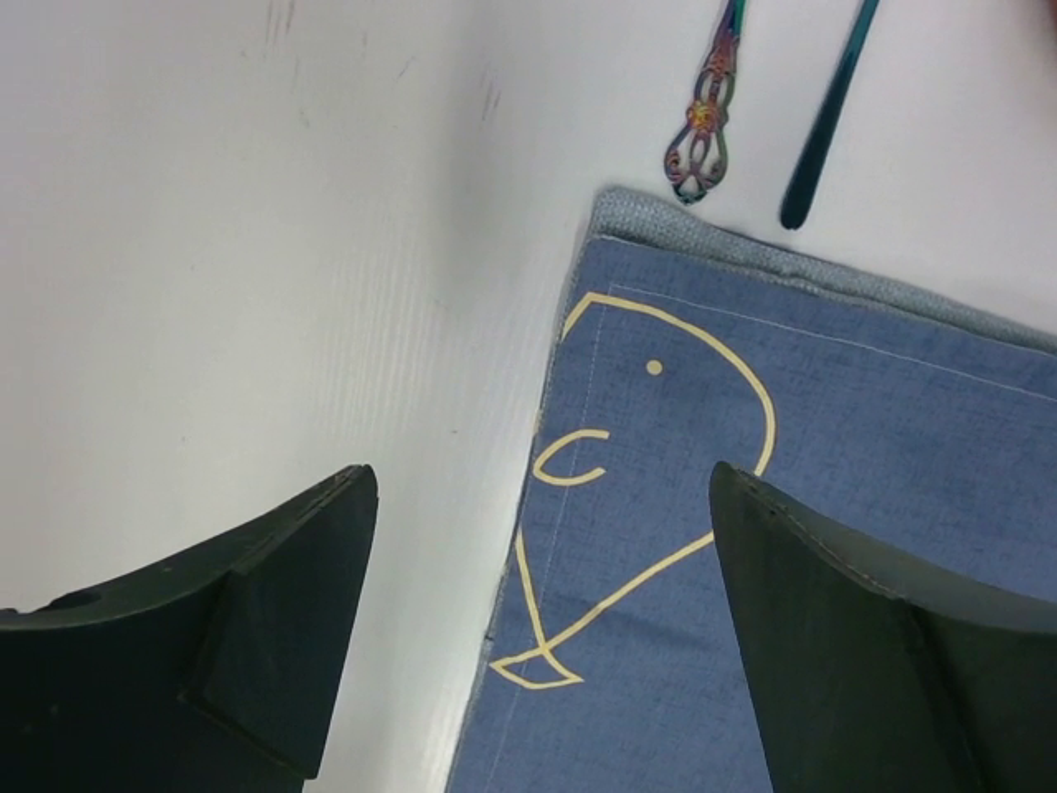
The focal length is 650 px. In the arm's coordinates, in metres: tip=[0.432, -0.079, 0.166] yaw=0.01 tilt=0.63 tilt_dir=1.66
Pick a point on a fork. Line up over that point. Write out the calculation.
Fork: pixel (709, 99)
Going straight down, the gripper lands at: (562, 362)
Offset right in the picture: about 0.058 m
Offset up in the picture: about 0.107 m
Picture right, in the arm's axes = (cos(yaw), sin(yaw)) = (cos(0.01), sin(0.01)) = (1.000, 0.010)
Picture up, in the arm's axes = (-sin(yaw), cos(yaw)) = (-0.010, 1.000)
Move = offset right * picture right + offset up * picture up = 0.058 * (1.000, 0.010) + 0.107 * (-0.010, 1.000) = (0.057, 0.108) m
New position = tip + move = (0.432, -0.079) + (0.057, 0.108) = (0.489, 0.029) m
Length of the move = sqrt(0.057^2 + 0.108^2) = 0.122 m
Already lined up (within 0.02 m)? 0.122 >= 0.02, so no
